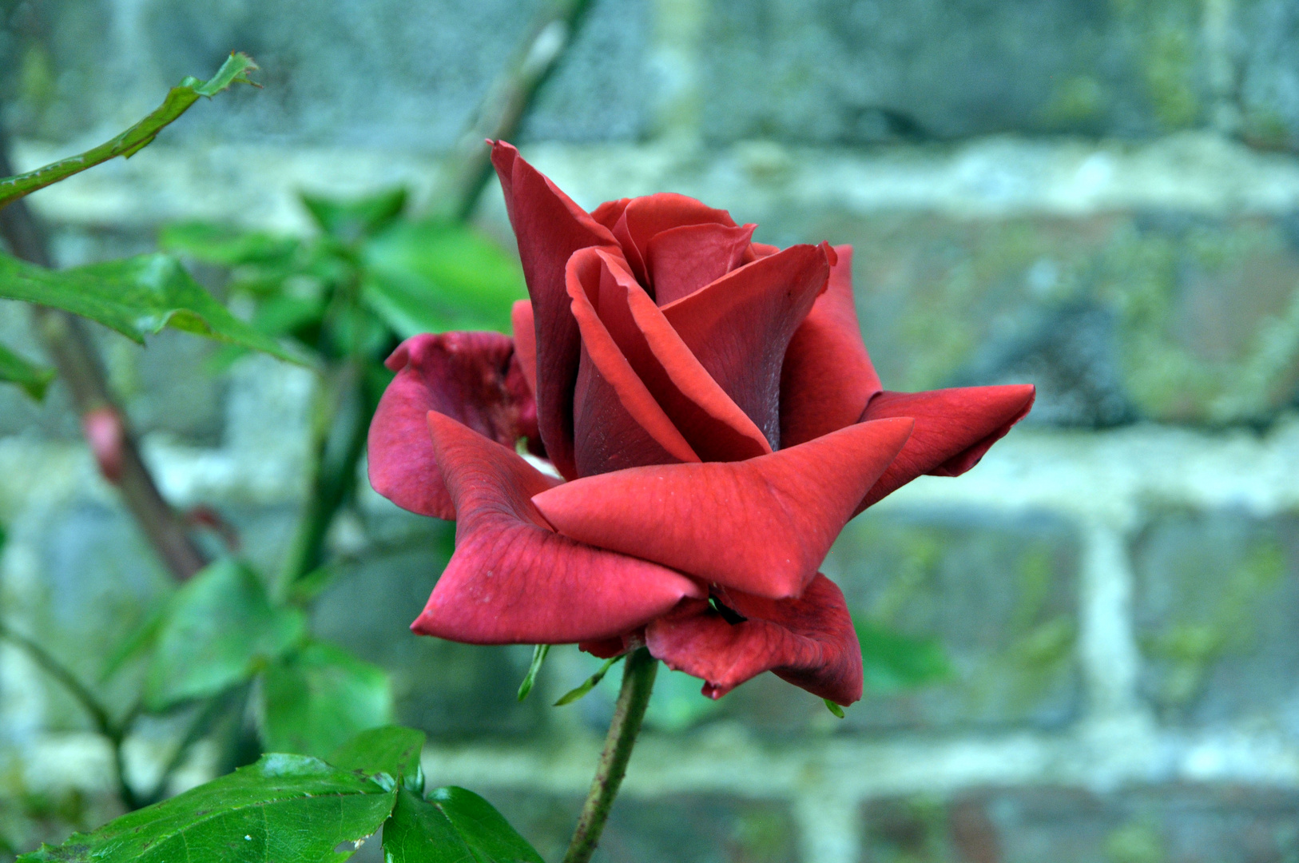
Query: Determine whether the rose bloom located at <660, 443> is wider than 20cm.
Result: No
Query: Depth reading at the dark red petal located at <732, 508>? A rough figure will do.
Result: 15cm
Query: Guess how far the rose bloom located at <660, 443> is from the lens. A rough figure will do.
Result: 16cm
